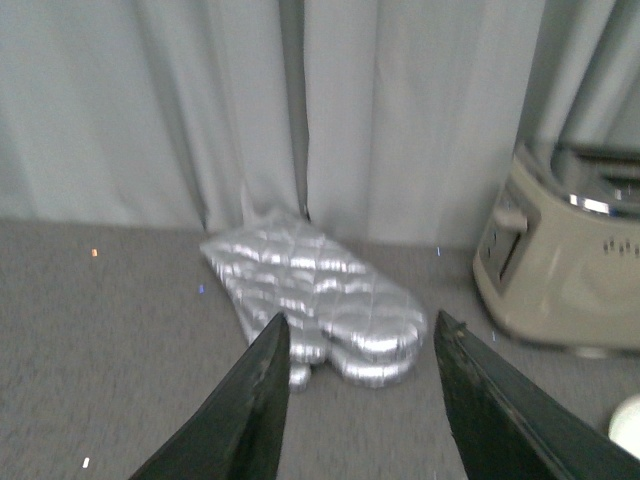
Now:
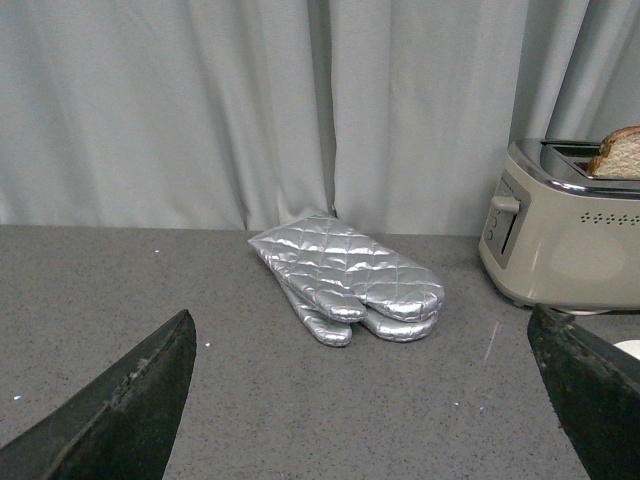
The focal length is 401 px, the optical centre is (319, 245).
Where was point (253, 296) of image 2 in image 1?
[199, 316]
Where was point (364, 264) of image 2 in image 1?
[335, 283]
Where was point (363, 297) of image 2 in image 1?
[328, 329]
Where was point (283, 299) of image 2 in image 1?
[234, 323]
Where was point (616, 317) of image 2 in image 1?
[632, 363]
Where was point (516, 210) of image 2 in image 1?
[522, 228]
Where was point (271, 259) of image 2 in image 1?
[223, 273]
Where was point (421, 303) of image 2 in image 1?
[398, 340]
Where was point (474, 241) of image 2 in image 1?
[468, 255]
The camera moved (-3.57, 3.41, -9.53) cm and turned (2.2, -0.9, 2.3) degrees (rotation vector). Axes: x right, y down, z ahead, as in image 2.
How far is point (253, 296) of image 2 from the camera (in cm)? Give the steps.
In image 1: (199, 316)
Lens distortion: small
Corrected for the turn = (199, 316) rotated by (-2.2, 0.9, -2.3) degrees = (208, 336)
Shift in x = 208 − 253 = -45 px
Pixels from centre = 208 − 319 = -111 px
Depth = (focal length × move right − pixels from centre × move ahead) / shift = (401 × (-3.57) − (-111) × (-9.53)) / (-45) = (-1431.57 − 1057.83) / (-45) = -2489.4 / (-45) = 55.3 cm
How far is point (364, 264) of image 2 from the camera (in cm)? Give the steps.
In image 1: (335, 283)
Lens distortion: small
Corrected for the turn = (335, 283) rotated by (-2.2, 0.9, -2.3) degrees = (343, 298)
Shift in y = 298 − 264 = 34 px
Pixels from centre = 298 − 245 = 53 px
Depth = (focal length × move down − pixels from centre × move ahead) / shift = (401 × 3.41 − 53 × (-9.53)) / 34 = (1367.41 − (-505.09)) / 34 = 1872.5 / 34 = 55.1 cm
